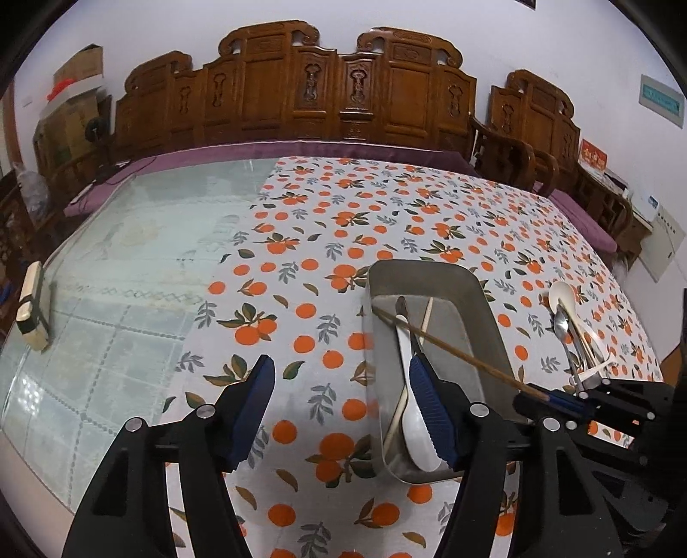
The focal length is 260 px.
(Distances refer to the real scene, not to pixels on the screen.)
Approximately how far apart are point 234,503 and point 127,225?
546mm

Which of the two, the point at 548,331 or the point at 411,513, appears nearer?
the point at 411,513

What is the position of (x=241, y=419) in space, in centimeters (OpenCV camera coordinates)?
(-3.4, 4.2, 7.6)

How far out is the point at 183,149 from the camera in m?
1.108

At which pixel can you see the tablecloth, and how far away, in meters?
[301, 300], 0.295 meters

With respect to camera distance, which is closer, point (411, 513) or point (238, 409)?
point (238, 409)

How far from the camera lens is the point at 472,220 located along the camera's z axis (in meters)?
0.452

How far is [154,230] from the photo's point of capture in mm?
392

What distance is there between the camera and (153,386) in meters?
0.211

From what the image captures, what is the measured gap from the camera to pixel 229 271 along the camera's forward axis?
32.0cm

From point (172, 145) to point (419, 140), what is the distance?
4.397 feet

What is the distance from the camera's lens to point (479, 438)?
62 mm

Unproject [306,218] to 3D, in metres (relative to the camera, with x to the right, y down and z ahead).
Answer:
(-0.059, -0.118, 0.410)

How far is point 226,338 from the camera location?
25.3 cm

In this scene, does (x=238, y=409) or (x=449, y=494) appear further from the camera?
(x=449, y=494)

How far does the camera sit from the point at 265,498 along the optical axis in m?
0.154

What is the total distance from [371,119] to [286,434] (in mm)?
1295

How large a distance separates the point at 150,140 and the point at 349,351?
66.27 inches
